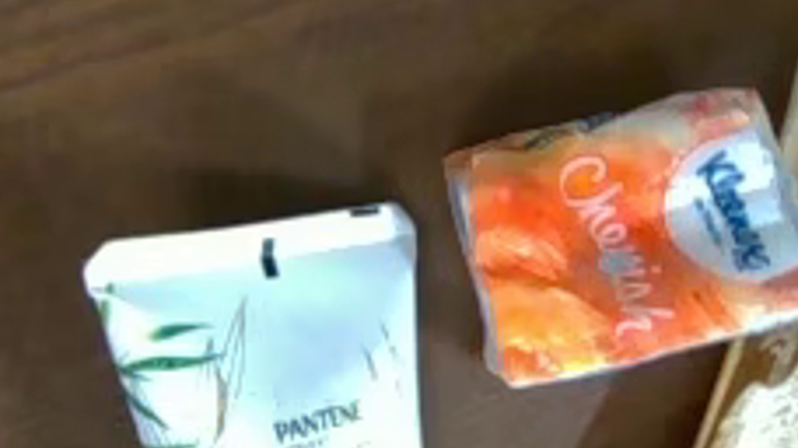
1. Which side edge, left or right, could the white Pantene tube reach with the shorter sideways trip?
left
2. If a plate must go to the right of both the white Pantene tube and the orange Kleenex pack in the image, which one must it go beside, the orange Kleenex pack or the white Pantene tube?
the orange Kleenex pack
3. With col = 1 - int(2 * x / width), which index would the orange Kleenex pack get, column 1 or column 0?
column 0
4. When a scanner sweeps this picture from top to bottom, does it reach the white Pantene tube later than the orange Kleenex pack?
yes
